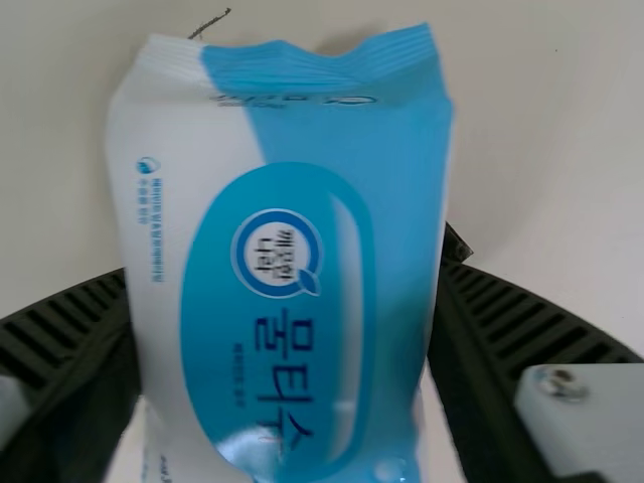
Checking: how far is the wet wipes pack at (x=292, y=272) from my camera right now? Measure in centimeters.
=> 9
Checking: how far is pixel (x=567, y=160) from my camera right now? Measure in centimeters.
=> 13
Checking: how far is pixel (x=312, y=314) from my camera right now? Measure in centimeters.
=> 9
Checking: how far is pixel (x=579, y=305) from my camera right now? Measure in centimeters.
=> 14
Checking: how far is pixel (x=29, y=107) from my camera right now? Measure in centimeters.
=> 13
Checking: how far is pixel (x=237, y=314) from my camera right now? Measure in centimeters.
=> 9
